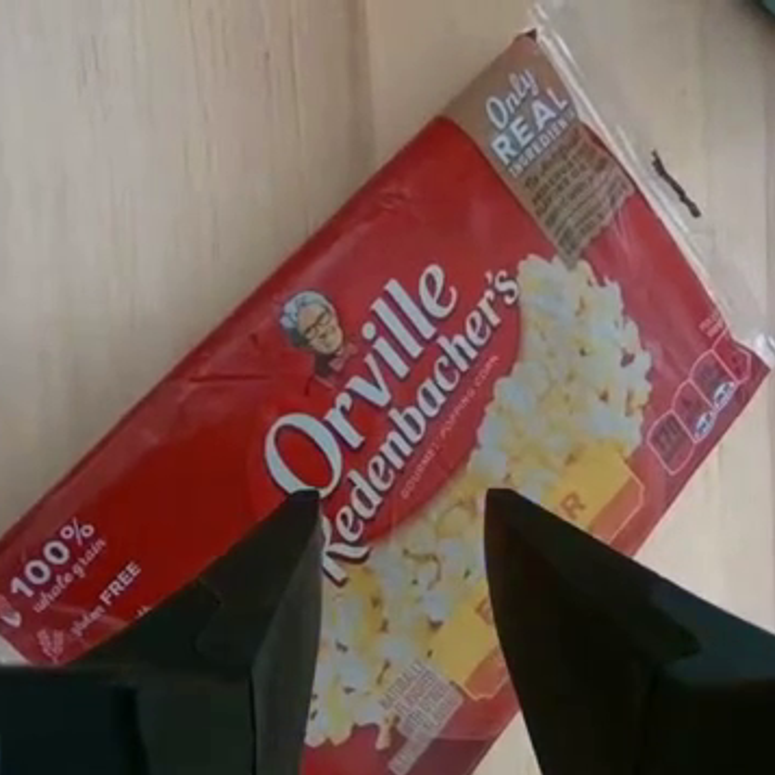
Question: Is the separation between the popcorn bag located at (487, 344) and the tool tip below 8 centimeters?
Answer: Yes.

